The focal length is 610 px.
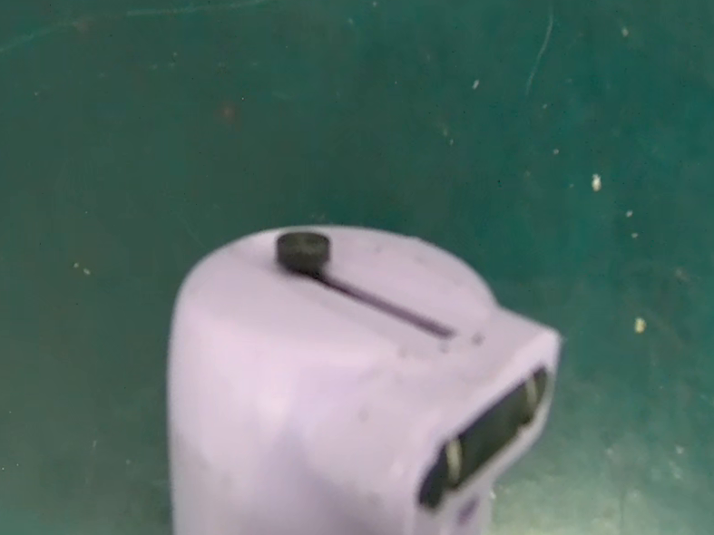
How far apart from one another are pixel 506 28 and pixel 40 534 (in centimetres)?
13.2

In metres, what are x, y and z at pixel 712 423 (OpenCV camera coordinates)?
(0.068, 0.028, 0.123)

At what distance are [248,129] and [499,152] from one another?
0.160ft

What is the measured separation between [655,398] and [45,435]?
0.396 feet

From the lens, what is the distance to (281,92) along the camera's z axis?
0.386 ft

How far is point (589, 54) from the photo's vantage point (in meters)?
0.118

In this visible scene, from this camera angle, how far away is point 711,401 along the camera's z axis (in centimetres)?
12.3

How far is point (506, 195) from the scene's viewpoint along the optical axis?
0.393 ft

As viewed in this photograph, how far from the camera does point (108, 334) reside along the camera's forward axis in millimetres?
120

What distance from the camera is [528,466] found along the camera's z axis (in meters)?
0.123

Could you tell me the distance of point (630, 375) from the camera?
12.2 centimetres

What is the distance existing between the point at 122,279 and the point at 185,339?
51 millimetres

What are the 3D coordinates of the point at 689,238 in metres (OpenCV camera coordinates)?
(0.063, -0.006, 0.121)

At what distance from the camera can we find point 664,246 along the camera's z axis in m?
0.121

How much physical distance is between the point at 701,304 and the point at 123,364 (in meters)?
0.113

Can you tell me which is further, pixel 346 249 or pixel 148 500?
pixel 148 500

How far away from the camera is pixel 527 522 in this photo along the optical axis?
4.87 inches

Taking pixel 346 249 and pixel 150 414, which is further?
pixel 150 414

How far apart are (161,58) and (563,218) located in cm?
8.3

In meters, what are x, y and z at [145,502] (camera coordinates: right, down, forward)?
(-0.043, 0.044, 0.122)

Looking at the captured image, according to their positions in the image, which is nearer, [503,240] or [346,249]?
[346,249]
